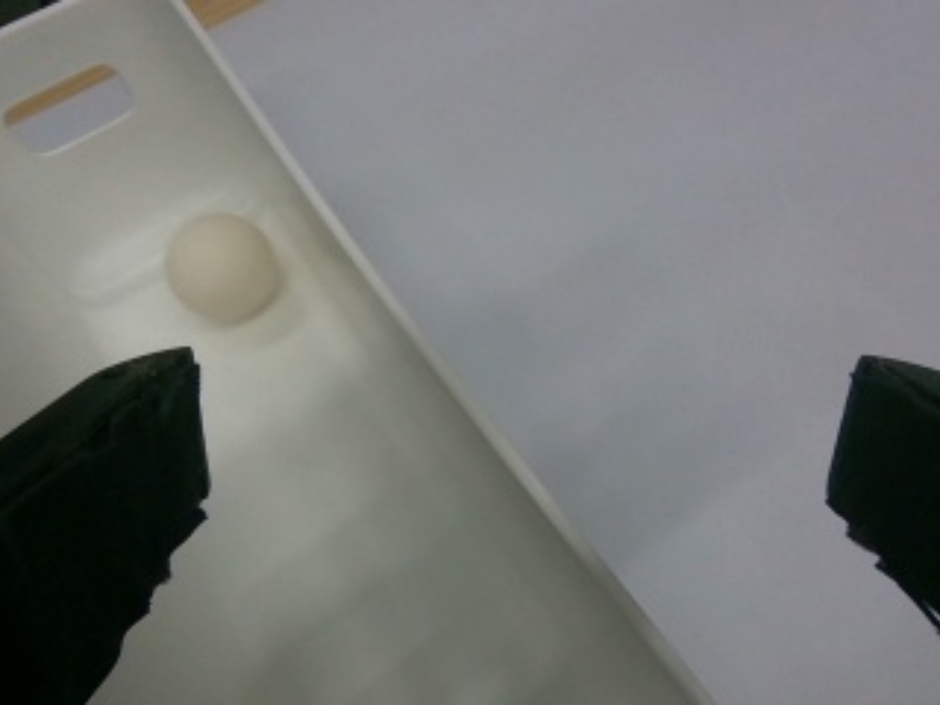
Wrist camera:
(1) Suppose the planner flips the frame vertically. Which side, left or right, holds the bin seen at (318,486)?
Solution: left
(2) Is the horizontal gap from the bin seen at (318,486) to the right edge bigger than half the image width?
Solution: yes
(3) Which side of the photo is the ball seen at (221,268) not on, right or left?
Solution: right
